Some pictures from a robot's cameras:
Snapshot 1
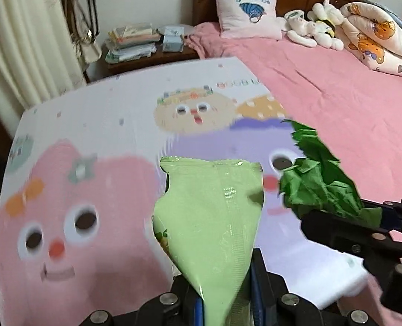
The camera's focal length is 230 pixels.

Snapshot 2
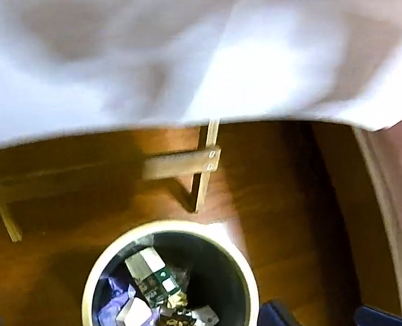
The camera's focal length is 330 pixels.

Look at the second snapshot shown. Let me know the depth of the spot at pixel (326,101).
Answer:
around 189 mm
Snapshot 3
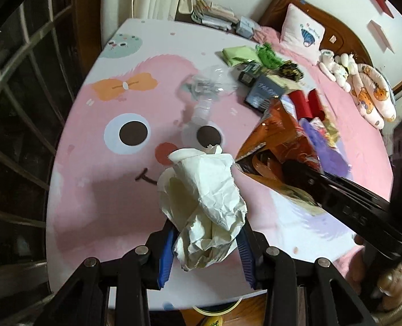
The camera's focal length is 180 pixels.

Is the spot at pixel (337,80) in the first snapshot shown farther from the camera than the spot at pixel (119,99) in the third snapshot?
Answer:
yes
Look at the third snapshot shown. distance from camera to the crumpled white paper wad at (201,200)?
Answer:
around 87 mm
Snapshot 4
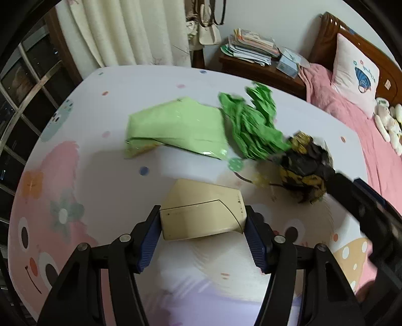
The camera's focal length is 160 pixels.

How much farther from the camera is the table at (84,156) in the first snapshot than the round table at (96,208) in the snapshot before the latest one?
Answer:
218 mm
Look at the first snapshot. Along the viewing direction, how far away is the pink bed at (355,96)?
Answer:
around 827 mm
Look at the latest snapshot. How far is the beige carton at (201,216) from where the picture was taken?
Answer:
around 101 mm
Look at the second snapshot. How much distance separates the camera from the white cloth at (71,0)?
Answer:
around 82 mm
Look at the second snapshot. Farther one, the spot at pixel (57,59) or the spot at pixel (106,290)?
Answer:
the spot at pixel (106,290)
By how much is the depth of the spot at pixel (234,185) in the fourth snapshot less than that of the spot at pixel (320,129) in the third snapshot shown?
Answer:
155 mm
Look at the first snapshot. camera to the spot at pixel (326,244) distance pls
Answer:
around 106 mm
